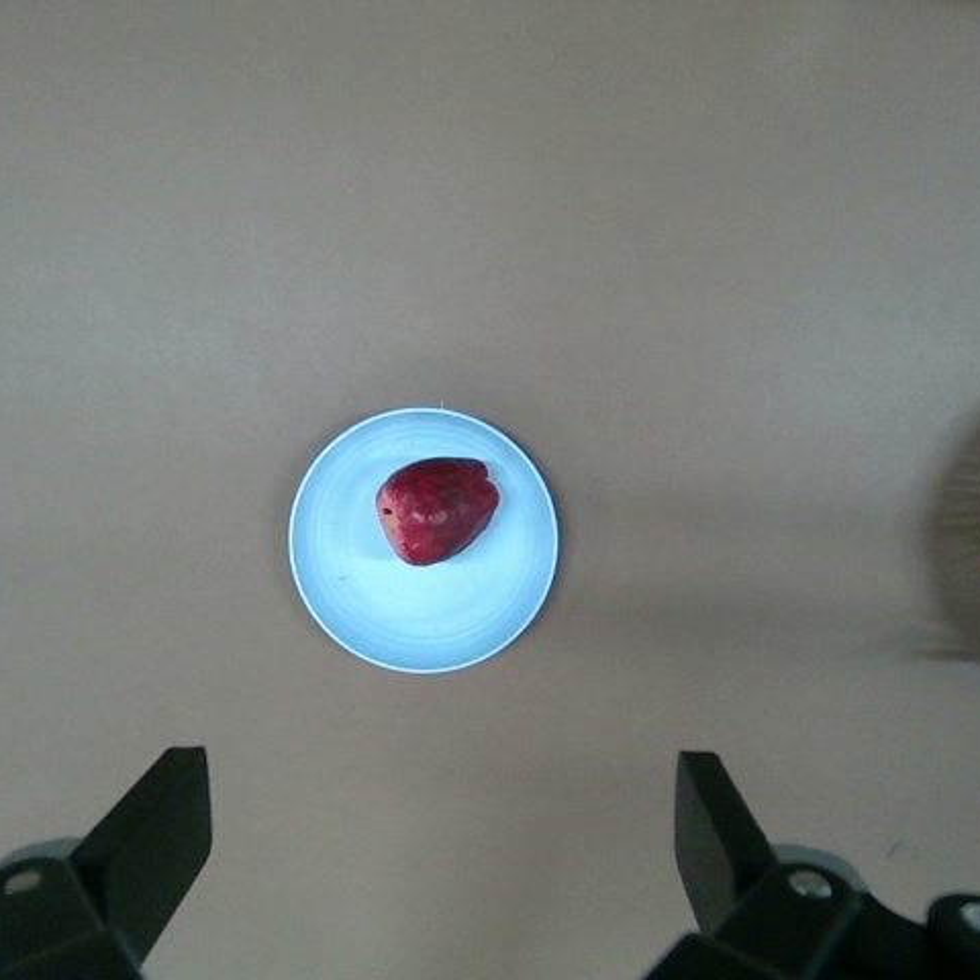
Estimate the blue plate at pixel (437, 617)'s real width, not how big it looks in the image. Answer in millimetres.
Just about 197 millimetres.

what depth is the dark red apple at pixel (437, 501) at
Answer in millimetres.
Approximately 522 millimetres.

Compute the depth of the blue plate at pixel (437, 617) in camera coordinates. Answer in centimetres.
I'd estimate 60.7 centimetres.

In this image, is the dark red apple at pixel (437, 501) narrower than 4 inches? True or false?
true

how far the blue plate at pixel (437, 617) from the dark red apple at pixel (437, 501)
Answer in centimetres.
roughly 12.4 centimetres

